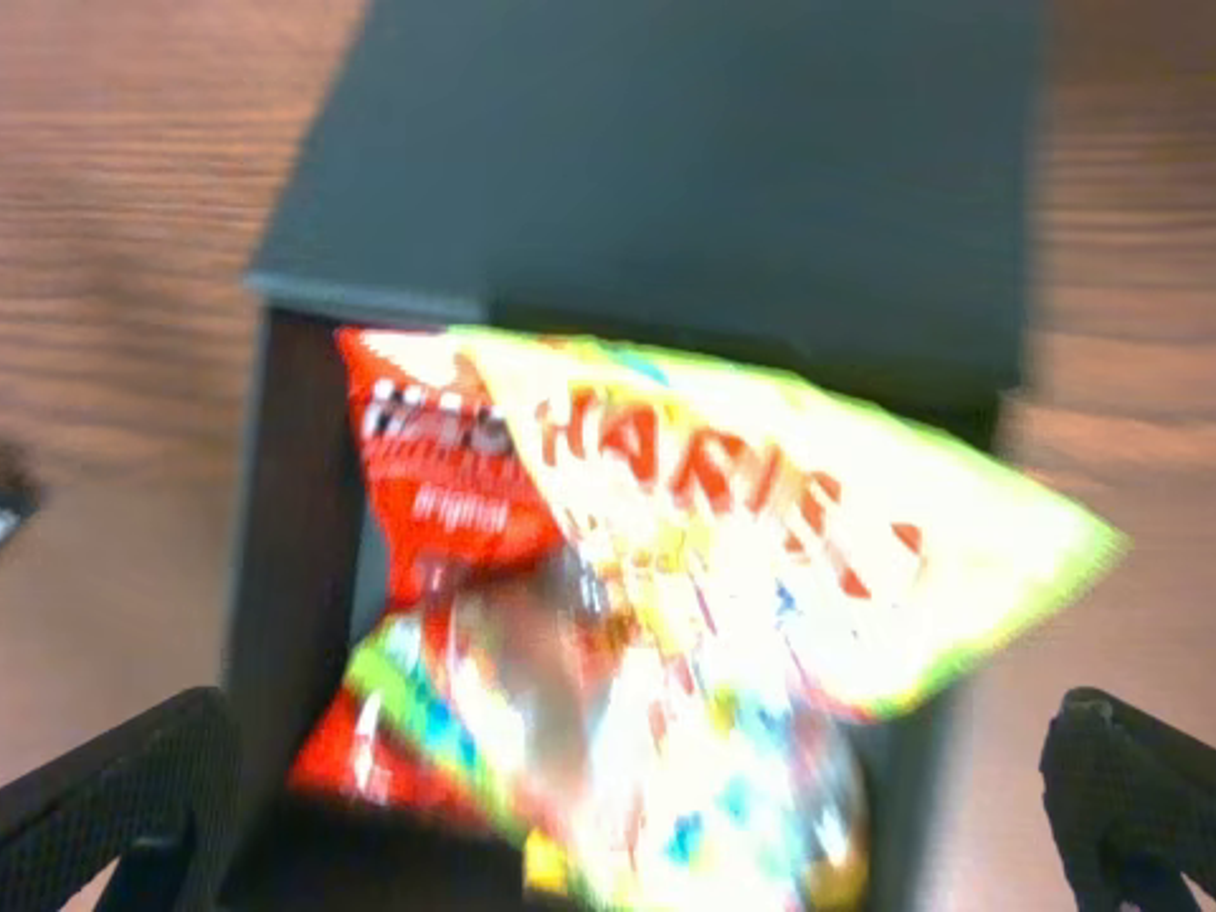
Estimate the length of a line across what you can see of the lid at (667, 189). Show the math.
Real size ≈ 19.4 cm
Edge pixels: (294, 174), (1025, 205)
Size in the image = √((1025 - 294)² + (205 - 174)²) = 732 px
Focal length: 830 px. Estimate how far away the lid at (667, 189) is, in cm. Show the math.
Depth = focal length · real size / size in the image = 830 · 19.4 / 732 = 22.0 cm
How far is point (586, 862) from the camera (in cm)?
20.3
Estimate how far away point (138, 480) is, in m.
0.312
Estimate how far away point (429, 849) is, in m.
0.262
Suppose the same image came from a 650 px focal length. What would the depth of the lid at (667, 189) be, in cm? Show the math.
Depth = focal length · real size / size in the image = 650 · 19.4 / 732 = 17.2 cm
